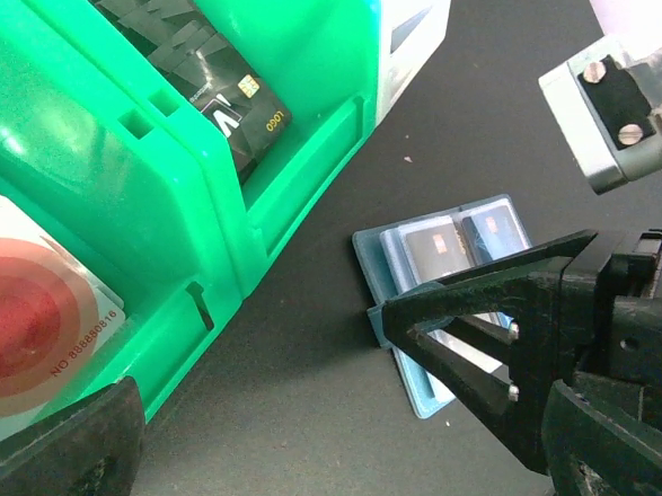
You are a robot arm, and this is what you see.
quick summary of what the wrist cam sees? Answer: A black gripper is over a small stack of plastic-cased cards on a dark grey surface, next to a bright green bin holding more cards.
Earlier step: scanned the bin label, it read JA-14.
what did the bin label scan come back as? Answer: JA-14
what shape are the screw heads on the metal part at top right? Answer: Round, with a slot
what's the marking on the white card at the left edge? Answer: It has red concentric circles and a printed number starting with "NO".
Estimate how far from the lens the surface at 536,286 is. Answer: 12.3 cm
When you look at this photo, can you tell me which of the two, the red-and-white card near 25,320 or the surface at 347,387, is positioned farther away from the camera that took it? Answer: the surface at 347,387
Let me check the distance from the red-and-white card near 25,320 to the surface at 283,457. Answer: 10.8 cm
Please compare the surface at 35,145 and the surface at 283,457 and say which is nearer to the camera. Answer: the surface at 35,145
